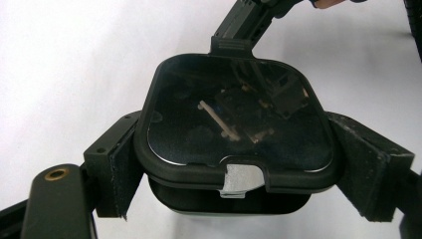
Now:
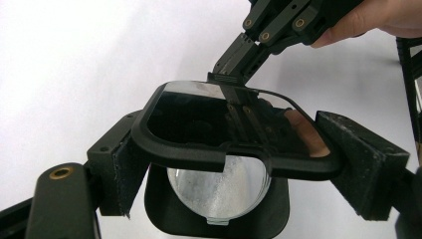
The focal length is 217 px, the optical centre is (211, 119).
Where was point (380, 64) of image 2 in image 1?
[390, 37]
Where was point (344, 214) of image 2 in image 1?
hidden
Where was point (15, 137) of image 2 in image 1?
[12, 135]
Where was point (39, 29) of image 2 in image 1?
[31, 24]
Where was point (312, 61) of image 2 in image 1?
[317, 39]
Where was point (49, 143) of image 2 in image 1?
[47, 139]
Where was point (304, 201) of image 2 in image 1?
hidden
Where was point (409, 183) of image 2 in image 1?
on the gripper
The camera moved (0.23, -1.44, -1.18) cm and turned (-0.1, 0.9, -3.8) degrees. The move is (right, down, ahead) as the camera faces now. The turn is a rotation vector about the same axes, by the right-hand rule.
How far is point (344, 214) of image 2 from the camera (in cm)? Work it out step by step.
Match in image 1: hidden, so can't triangulate
Depth ≈ 19.3 cm
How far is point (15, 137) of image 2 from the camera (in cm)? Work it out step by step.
Match in image 1: (12, 135)
Lens distortion: small
Corrected for the turn = (12, 135) rotated by (0.1, -0.9, 3.8) degrees = (5, 121)
Shift in y = 121 - 137 = -16 px
Pixels from centre = 121 - 119 = 2 px
Depth = (focal length × move down - pixels from centre × move ahead) / shift = (217 × (-1.44) - 2 × (-1.18)) / (-16) = (-312.48 - (-2.36)) / (-16) = -310.12 / (-16) = 19.4 cm
